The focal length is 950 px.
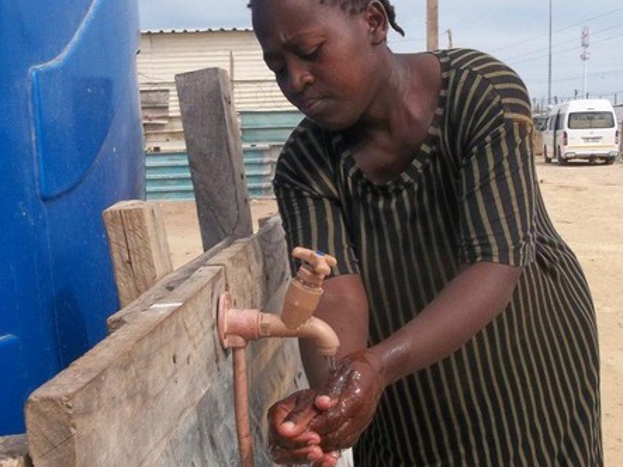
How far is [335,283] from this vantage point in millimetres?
1735

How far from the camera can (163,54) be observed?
22.8 m

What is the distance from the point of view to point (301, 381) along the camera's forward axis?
2.95m

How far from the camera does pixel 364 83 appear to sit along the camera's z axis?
1.60m

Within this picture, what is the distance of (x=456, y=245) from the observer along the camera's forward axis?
5.70 feet

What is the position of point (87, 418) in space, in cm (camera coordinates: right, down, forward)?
(-26, 22, 113)

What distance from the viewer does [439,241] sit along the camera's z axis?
1758 millimetres

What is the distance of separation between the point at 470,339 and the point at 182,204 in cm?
1577

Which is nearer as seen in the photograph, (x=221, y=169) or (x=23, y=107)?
(x=23, y=107)

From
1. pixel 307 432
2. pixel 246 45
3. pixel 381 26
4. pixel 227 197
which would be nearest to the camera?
pixel 307 432

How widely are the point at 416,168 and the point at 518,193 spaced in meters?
0.20

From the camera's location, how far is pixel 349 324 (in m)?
1.72

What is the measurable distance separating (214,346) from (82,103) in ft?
2.37

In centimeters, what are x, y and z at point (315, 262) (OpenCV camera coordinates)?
(1, 4, 141)

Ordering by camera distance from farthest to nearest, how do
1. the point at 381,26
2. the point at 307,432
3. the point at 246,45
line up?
1. the point at 246,45
2. the point at 381,26
3. the point at 307,432

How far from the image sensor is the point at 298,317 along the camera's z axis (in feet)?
4.86

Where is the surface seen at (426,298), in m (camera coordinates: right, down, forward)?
(0.22, 0.13, 1.80)

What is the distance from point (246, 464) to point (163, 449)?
18 centimetres

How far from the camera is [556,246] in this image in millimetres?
1903

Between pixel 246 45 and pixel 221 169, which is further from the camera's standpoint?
pixel 246 45

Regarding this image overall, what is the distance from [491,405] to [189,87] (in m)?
1.53

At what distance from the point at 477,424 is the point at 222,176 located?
1.37 m
